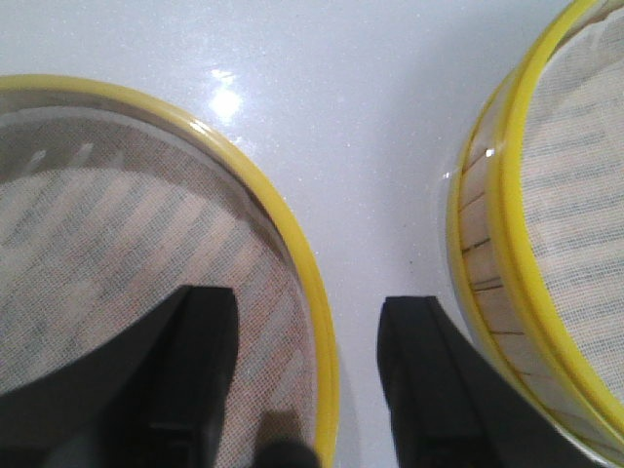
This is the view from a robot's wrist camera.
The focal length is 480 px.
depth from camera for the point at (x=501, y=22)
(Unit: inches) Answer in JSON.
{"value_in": 10.2}
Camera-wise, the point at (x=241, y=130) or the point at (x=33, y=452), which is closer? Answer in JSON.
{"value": "point at (x=33, y=452)"}
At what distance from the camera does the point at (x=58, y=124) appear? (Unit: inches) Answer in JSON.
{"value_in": 7.9}
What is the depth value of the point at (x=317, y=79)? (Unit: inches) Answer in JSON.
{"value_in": 9.9}
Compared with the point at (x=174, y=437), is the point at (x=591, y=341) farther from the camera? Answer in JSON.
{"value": true}
